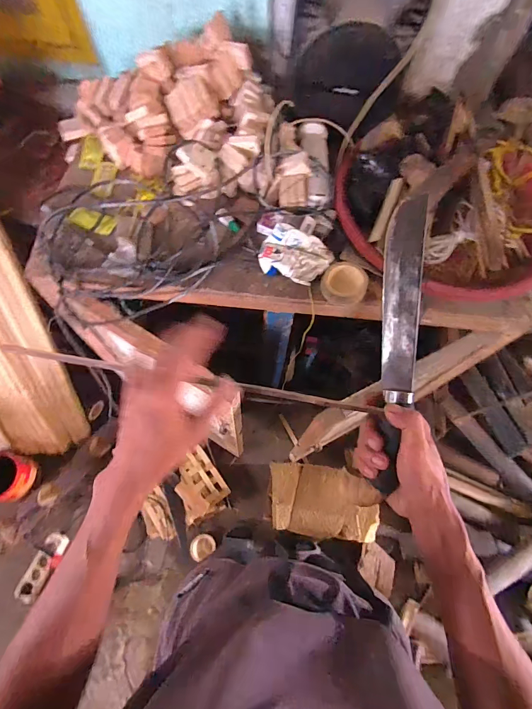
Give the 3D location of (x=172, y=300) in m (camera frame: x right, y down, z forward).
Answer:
(-0.176, -0.103, 0.682)

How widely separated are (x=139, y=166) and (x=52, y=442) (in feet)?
3.106

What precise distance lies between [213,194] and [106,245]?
0.240 meters

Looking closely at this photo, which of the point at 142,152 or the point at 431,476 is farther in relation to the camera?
the point at 142,152

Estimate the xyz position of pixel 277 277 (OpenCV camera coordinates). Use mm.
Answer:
(21, -149, 705)

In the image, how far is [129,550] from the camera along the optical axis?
1.176m

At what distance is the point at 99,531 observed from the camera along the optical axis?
0.306 metres

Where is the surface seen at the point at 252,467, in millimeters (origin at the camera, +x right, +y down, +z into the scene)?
(-50, 414, 1327)

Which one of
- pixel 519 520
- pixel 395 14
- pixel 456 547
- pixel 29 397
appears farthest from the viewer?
pixel 519 520

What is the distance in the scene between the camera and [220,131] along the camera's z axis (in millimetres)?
765

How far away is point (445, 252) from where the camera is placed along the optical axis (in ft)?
2.353

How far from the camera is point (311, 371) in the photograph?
3.758ft

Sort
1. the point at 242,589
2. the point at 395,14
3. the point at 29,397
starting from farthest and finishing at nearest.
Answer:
the point at 29,397 > the point at 395,14 > the point at 242,589

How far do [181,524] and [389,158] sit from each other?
1.211 meters

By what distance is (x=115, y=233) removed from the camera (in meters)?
0.752

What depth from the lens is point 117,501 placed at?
314 millimetres

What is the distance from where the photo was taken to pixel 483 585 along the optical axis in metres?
0.329

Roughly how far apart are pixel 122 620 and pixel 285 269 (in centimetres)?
118.9

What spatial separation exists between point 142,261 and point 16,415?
79.6 cm

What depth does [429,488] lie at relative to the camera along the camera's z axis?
34.9 cm

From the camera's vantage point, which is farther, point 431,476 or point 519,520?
point 519,520

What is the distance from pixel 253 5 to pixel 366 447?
0.959 m

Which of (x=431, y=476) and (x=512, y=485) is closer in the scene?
(x=431, y=476)
